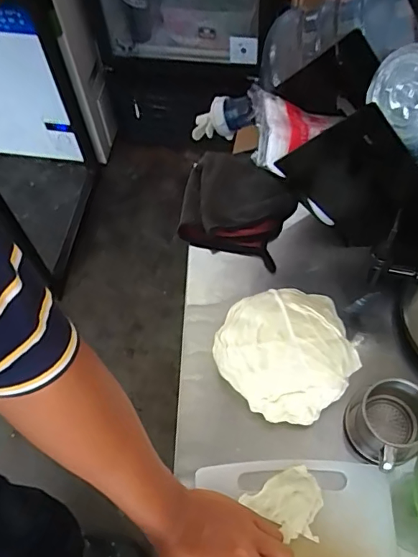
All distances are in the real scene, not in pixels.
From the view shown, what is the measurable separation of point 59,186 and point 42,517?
49.93 inches

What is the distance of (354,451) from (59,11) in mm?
1397

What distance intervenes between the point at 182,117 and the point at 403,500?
1.380 meters

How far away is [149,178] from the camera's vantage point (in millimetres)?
1770

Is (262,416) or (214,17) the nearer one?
(262,416)

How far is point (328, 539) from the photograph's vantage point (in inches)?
17.61

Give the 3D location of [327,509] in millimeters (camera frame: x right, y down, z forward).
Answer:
(125, 245, 466)

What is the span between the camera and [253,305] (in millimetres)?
534

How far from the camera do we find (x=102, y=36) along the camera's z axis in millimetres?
1535

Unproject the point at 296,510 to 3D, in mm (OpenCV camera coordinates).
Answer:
(92, 245, 466)

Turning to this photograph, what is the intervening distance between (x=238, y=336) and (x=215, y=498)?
170 millimetres

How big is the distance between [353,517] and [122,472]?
24.5 centimetres

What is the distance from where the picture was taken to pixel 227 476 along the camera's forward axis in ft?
1.638

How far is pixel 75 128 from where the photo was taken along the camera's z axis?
1.655 meters

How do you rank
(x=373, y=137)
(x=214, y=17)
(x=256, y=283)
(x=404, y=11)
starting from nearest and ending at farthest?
(x=373, y=137), (x=256, y=283), (x=404, y=11), (x=214, y=17)

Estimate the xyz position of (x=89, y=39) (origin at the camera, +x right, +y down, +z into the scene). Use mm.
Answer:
(-339, -682, 1543)

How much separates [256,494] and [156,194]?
1.376 m

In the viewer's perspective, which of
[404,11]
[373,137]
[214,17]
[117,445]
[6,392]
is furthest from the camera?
[214,17]

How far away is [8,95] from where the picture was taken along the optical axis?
1683 mm

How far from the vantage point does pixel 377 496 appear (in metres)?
0.464

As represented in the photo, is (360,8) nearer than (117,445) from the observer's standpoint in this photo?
No

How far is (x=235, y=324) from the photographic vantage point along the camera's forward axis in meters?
0.525

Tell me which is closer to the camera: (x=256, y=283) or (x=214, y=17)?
(x=256, y=283)
